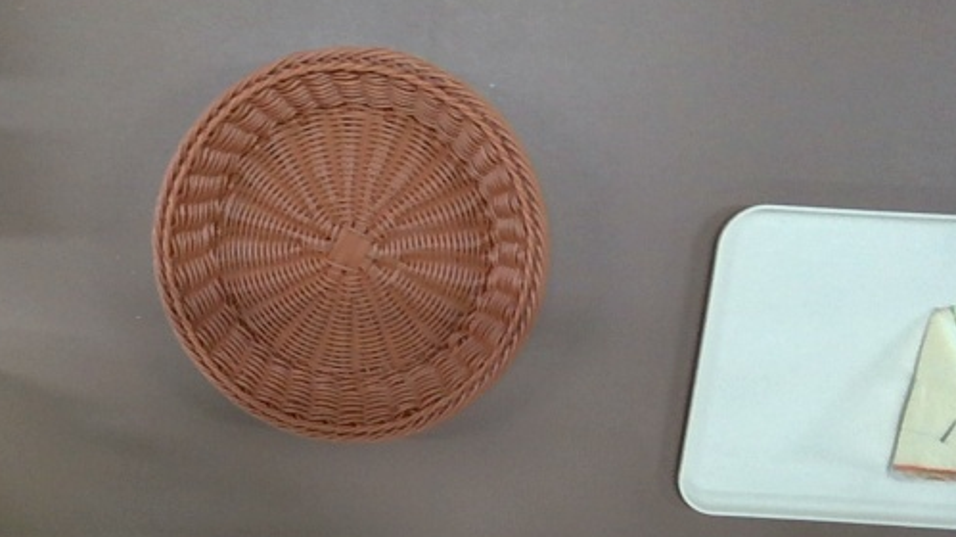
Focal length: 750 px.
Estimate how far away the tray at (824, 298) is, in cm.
64.7
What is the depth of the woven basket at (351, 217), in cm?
55.4
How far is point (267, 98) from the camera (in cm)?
54.0
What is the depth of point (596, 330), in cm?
61.6
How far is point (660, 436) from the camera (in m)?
0.636
